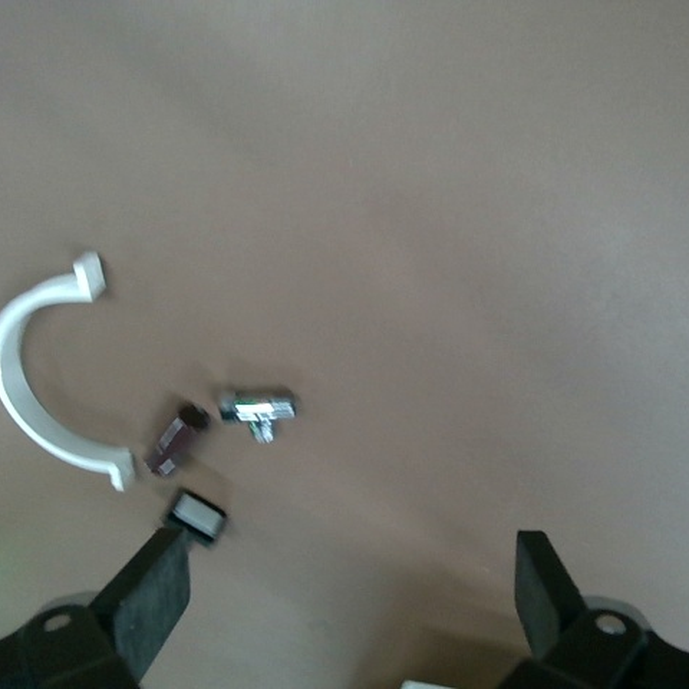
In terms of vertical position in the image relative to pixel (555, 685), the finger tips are further up.
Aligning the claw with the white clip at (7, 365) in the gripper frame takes 0.292 meters to the left and 0.026 meters up.
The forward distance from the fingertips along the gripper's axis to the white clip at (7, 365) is 0.278 meters.
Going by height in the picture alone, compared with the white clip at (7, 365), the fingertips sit lower.
